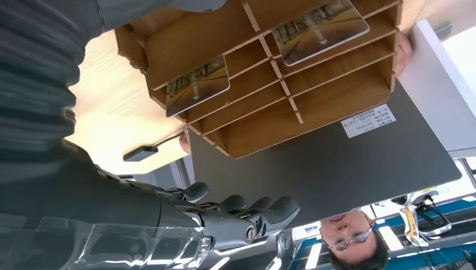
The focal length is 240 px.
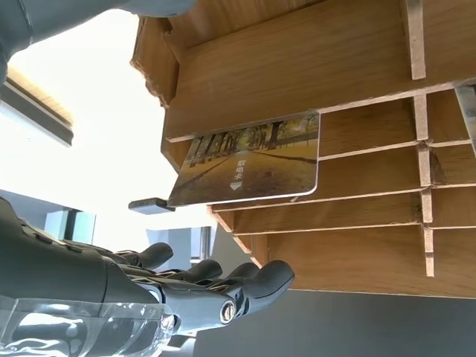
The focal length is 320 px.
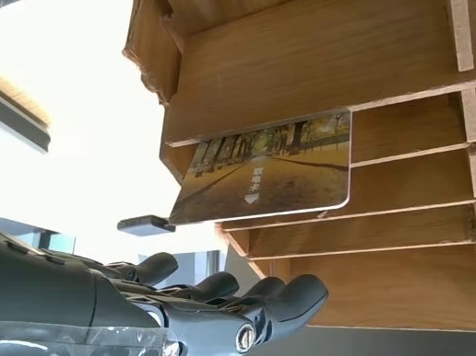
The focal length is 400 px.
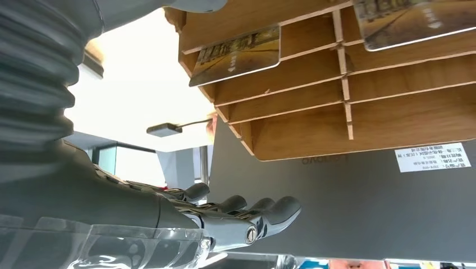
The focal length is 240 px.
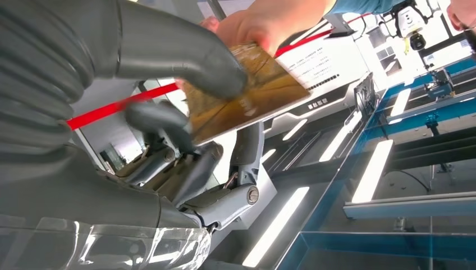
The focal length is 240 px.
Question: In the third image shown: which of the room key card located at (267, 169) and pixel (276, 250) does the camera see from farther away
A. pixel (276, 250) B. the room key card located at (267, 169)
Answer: A. pixel (276, 250)

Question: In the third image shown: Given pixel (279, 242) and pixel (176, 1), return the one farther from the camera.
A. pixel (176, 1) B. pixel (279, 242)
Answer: B. pixel (279, 242)

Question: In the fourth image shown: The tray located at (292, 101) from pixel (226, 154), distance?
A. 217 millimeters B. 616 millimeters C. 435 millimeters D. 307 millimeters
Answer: A. 217 millimeters

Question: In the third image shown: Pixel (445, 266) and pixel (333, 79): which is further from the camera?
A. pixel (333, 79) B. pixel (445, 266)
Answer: B. pixel (445, 266)

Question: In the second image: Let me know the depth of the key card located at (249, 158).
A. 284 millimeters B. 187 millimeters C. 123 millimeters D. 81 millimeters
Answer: C. 123 millimeters

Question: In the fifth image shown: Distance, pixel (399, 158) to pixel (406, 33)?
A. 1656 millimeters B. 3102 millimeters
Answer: A. 1656 millimeters

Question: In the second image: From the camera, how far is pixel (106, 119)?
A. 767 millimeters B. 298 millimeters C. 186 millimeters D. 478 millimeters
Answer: B. 298 millimeters

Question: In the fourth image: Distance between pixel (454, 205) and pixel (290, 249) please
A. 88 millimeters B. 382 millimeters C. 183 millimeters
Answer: C. 183 millimeters

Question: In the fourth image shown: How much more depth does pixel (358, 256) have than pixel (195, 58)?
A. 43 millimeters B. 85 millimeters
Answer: B. 85 millimeters

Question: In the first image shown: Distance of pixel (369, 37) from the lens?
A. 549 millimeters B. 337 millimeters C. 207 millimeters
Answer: C. 207 millimeters

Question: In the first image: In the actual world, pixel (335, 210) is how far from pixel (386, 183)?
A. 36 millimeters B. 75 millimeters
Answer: B. 75 millimeters

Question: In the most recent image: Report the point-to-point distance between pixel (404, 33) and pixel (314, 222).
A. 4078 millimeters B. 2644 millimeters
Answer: B. 2644 millimeters

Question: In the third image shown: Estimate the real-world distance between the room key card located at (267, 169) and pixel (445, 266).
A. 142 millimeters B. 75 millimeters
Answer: A. 142 millimeters

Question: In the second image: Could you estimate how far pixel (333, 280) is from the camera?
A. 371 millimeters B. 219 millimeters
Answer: B. 219 millimeters

